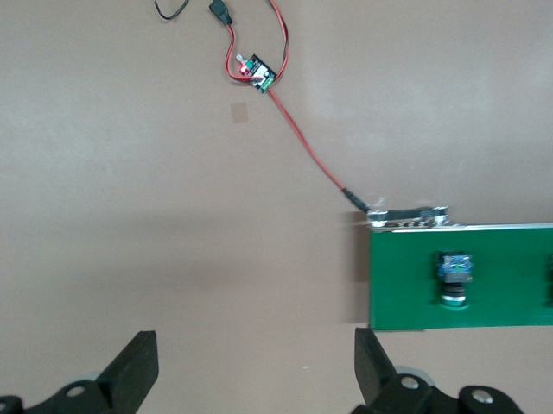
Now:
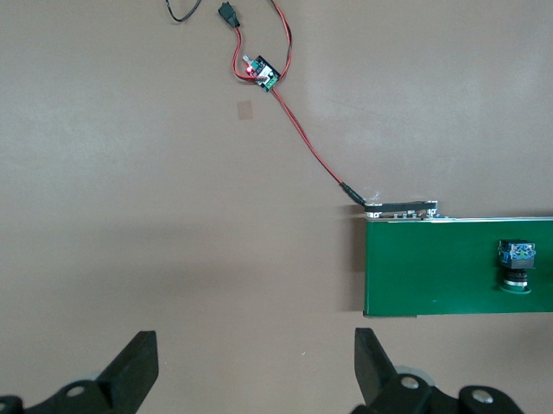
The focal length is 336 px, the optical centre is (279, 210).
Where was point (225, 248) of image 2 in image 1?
[221, 259]
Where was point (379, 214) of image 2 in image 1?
[384, 222]
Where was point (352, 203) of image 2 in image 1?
[355, 209]
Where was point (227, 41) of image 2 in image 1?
[219, 40]
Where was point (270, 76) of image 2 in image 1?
[265, 76]
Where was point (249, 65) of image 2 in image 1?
[243, 64]
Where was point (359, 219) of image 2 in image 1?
[363, 226]
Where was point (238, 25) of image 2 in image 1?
[230, 22]
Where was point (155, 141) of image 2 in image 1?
[145, 147]
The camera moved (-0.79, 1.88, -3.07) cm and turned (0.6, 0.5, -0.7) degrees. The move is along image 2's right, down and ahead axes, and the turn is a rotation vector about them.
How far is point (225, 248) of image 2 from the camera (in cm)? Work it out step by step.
Match in image 1: (221, 259)
Lens distortion: small
With the camera's turn undone = (221, 259) rotated by (-0.6, -0.5, 0.7) degrees = (217, 262)
Shift in y = 262 - 248 = 14 px
Pixels from centre = 262 - 210 = 52 px
Depth = (focal length · move down - pixels from centre · move ahead) / shift = (336 · 1.88 - 52 · (-3.07)) / 14 = (631.68 - (-159.64)) / 14 = 791.32 / 14 = 56.5 cm
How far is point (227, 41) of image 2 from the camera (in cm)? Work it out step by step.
Match in image 1: (219, 40)
Lens distortion: small
With the camera's turn undone = (219, 40) rotated by (-0.6, -0.5, 0.7) degrees = (218, 43)
Shift in x = 218 - 227 = -9 px, too small to triangulate
Depth by eye ≈ 53.1 cm
